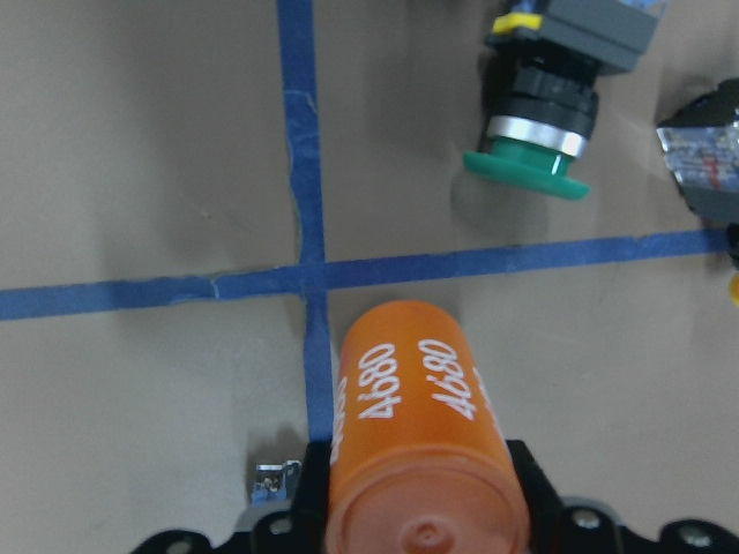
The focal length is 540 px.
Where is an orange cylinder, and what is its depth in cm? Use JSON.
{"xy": [424, 484], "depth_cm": 11.9}
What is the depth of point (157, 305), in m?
0.173
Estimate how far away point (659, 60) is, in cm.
18.0
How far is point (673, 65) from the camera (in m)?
0.181
